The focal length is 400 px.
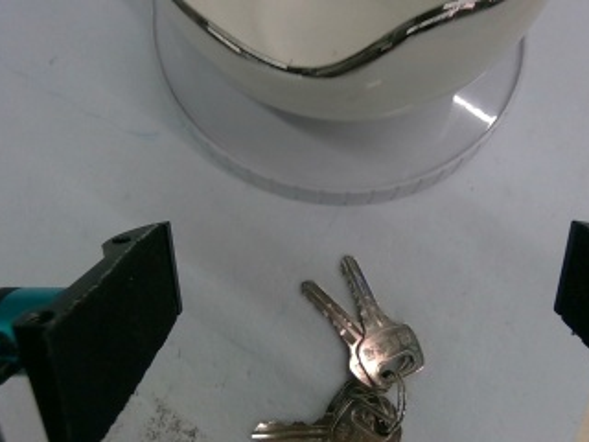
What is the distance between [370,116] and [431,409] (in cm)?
11.2

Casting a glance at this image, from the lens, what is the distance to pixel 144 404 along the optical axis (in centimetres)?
15.2

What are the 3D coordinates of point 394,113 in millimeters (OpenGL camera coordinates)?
(34, 36, -131)

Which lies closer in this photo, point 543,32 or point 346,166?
point 346,166

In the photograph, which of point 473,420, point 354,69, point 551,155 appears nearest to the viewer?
point 354,69

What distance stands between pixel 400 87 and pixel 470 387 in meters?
0.117

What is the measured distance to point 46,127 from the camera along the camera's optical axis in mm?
180

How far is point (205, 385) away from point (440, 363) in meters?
0.092

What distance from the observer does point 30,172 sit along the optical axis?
0.176 meters

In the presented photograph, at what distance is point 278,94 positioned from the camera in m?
0.122

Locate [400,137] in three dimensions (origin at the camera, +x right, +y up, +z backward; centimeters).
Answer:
(4.4, 3.5, -16.3)

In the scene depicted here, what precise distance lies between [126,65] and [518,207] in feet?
0.615

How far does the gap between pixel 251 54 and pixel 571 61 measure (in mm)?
171

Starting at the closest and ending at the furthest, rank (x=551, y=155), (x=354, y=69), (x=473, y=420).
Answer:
(x=354, y=69), (x=473, y=420), (x=551, y=155)

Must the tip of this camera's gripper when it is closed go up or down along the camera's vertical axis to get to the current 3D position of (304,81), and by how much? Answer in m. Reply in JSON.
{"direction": "up", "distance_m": 0.046}

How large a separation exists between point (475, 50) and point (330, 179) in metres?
0.071

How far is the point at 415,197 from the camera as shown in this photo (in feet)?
0.560

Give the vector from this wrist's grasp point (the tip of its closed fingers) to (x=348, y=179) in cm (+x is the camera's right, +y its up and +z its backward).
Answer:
(0.5, 2.5, -4.8)

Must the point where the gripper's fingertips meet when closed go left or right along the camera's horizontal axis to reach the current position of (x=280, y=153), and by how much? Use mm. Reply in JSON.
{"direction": "left", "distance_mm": 22}

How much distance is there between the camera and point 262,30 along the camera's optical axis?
0.169 metres

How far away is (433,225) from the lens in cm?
16.7

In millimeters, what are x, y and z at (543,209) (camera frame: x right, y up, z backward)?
(111, 5, -169)

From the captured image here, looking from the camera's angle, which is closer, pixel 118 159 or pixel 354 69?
pixel 354 69

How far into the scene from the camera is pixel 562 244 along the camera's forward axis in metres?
0.165

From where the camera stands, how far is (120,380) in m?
0.072

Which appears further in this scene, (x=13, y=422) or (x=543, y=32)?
(x=543, y=32)

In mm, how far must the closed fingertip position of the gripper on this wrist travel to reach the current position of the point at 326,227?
57
